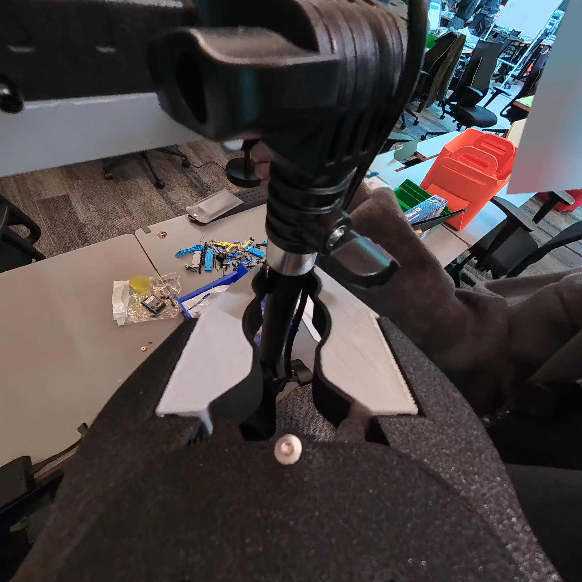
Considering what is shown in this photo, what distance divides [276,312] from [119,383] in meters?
0.67

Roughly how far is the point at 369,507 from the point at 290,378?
7.03 inches

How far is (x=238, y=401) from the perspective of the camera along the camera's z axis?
6.8 centimetres

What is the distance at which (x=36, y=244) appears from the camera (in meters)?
1.54

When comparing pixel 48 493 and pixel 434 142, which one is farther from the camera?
pixel 434 142

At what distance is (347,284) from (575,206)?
4.37 m

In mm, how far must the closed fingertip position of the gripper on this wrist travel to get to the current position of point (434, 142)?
2192

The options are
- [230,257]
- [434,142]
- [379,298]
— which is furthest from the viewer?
[434,142]

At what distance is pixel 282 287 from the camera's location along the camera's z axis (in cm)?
11.8

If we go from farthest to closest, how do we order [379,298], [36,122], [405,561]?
[379,298]
[36,122]
[405,561]

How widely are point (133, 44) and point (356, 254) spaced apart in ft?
0.28

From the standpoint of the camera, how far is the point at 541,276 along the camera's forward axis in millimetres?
361

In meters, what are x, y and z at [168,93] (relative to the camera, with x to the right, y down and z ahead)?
(-0.025, -0.040, 0.049)

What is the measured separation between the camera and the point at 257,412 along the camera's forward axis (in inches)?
11.02

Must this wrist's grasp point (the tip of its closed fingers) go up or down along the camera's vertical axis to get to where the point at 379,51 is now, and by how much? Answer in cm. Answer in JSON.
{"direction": "up", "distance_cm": 3.9}

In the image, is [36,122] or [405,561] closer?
[405,561]

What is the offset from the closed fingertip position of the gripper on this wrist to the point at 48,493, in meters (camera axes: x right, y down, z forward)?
(-0.505, 0.436, 0.354)

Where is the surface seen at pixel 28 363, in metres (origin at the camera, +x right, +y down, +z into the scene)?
(-0.642, 0.177, 0.596)

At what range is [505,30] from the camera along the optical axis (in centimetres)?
486.8

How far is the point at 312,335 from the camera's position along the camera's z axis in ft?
2.50

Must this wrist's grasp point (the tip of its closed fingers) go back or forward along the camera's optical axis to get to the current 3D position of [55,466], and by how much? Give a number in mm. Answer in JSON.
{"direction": "forward", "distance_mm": 350}

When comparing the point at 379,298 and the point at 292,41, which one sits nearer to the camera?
the point at 292,41

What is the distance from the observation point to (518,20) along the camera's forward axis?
15.182ft

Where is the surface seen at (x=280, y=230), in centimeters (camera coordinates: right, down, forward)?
(-0.4, -2.3, 9.0)

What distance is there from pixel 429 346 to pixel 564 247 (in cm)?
353.0

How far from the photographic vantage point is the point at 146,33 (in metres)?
0.07
